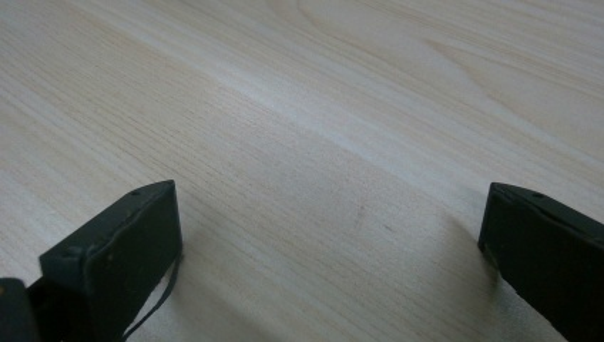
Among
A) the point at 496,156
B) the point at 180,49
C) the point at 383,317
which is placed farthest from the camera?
the point at 180,49

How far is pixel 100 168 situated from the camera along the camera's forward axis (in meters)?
0.11

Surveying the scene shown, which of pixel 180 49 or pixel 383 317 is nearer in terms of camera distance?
pixel 383 317

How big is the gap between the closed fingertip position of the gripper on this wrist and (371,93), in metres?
0.04

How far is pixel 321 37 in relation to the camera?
14.0 centimetres

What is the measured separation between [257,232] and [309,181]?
0.03 m

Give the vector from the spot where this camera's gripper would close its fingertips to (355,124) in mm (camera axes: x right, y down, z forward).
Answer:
(12, -24, 6)

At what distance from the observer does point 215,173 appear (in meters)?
0.11

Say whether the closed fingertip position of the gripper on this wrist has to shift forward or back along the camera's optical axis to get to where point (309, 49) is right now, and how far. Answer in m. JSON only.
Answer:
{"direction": "forward", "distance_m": 0.025}

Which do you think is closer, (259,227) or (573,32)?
(259,227)

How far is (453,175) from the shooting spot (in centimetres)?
10.9

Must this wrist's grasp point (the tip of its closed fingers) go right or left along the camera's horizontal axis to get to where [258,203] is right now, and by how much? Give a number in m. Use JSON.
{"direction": "left", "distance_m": 0.023}

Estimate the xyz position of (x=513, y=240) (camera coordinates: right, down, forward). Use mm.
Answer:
(51, 17, 74)

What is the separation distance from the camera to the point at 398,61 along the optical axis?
0.13 m

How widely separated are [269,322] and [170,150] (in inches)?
2.71

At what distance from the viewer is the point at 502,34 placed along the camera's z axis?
142 millimetres

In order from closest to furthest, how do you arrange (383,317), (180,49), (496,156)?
(383,317), (496,156), (180,49)

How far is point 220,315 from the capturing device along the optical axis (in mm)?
89

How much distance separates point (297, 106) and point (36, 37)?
0.410ft

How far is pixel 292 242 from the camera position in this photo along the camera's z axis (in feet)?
0.32

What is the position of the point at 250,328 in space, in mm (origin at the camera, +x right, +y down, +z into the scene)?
(-15, 45, 87)

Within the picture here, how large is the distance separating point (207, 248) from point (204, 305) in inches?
0.65

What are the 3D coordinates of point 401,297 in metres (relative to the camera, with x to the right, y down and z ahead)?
(0.029, 0.037, 0.091)

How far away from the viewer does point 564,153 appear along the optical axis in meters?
0.11

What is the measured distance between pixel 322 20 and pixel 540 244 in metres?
0.12

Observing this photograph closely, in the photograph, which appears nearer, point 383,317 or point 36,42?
point 383,317
